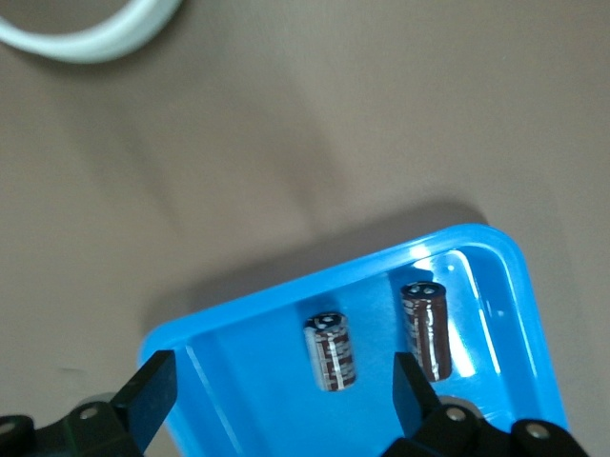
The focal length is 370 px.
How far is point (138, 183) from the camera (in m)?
0.25
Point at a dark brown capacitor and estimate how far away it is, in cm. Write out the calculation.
Location: (424, 302)
Edge pixels: (407, 333), (447, 330)
Apparent size = sqrt((447 - 407)**2 + (333 - 330)**2) = 40 px
Physical size ~ 2.6 cm
Depth = focal length * physical size / apparent size = 370 * 2.6 / 40 = 24.1 cm
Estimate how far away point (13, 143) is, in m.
0.25
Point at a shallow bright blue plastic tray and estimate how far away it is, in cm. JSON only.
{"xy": [251, 400], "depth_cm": 28.7}
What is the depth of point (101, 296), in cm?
27.6
